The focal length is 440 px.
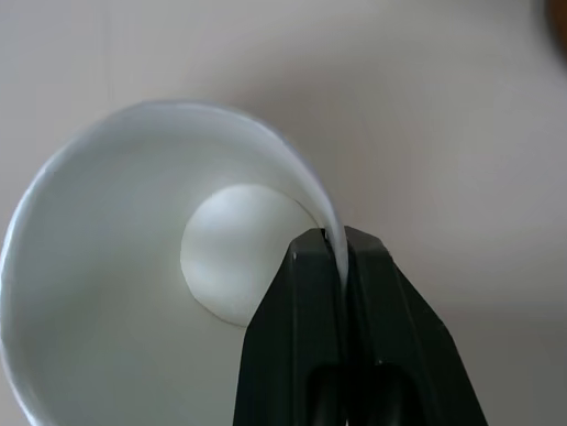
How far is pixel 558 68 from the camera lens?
156mm

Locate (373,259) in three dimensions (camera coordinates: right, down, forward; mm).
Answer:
(15, 8, 74)

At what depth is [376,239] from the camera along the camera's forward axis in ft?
0.26

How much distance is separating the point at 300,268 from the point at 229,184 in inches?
2.65

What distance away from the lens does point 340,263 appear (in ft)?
0.25

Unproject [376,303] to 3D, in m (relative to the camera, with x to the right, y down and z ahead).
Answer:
(0.014, 0.014, 0.066)

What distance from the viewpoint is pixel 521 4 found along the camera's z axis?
16.3 cm

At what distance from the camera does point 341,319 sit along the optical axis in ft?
0.23

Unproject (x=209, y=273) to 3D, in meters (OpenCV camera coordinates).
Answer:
(-0.024, 0.020, 0.143)

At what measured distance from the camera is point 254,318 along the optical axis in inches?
2.69

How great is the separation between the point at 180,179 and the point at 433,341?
0.278 ft

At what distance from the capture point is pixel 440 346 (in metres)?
0.06

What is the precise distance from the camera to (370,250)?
76mm

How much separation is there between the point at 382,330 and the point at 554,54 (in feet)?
0.48

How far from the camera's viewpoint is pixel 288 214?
5.24 inches
